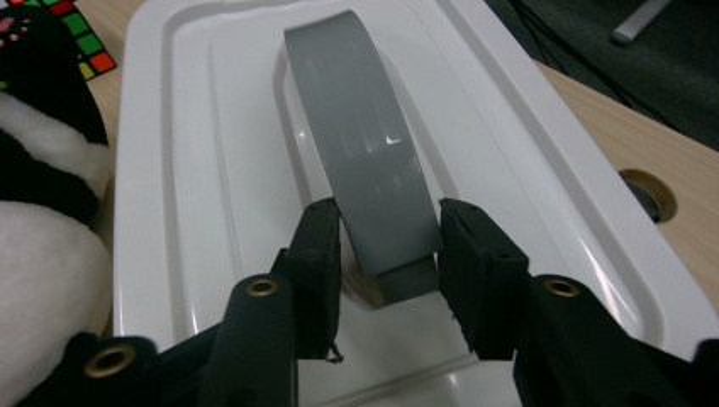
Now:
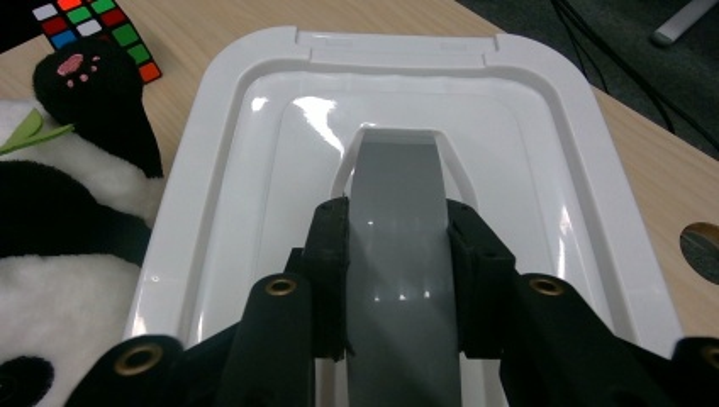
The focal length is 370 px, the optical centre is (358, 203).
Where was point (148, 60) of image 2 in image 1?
[100, 50]
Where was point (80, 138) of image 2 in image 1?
[15, 99]
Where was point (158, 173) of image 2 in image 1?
[102, 141]
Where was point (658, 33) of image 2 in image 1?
[617, 32]
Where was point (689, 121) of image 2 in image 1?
[653, 112]
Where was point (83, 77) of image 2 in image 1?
[13, 36]
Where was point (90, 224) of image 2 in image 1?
[24, 175]
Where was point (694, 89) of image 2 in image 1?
[655, 82]
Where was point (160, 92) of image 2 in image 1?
[114, 81]
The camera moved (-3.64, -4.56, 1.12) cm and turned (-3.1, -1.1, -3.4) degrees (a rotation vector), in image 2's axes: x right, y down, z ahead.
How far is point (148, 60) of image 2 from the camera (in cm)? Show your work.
In image 1: (100, 50)
Lens distortion: small
With the camera's turn undone = (100, 50) rotated by (3.1, 1.1, 3.4) degrees = (114, 13)
Disparity in y = 13 - 60 = -47 px
Pixels from centre = 13 - 203 = -190 px
Depth = (focal length * move down - pixels from centre * move ahead) / disparity = (370 * (-4.56) - (-190) * 1.12) / (-47) = (-1687.2 - (-212.8)) / (-47) = -1474.4 / (-47) = 31.4 cm
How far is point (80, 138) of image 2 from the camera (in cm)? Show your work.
In image 1: (15, 99)
Lens distortion: small
With the camera's turn undone = (15, 99) rotated by (3.1, 1.1, 3.4) degrees = (29, 59)
Disparity in y = 59 - 138 = -79 px
Pixels from centre = 59 - 203 = -144 px
Depth = (focal length * move down - pixels from centre * move ahead) / disparity = (370 * (-4.56) - (-144) * 1.12) / (-79) = (-1687.2 - (-161.28)) / (-79) = -1525.92 / (-79) = 19.3 cm
